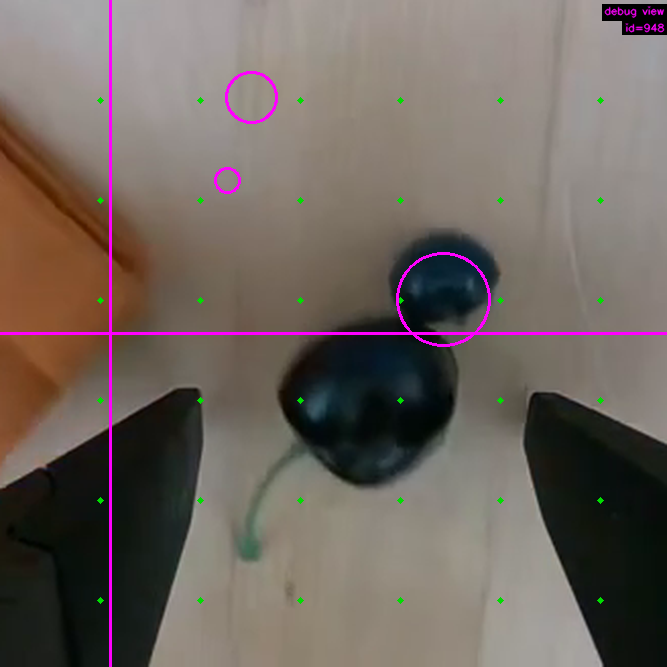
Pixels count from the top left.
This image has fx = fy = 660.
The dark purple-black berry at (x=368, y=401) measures 27 millimetres across.
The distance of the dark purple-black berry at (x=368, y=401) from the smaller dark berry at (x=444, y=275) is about 22 millimetres.
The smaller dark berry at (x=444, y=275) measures 17 millimetres across.
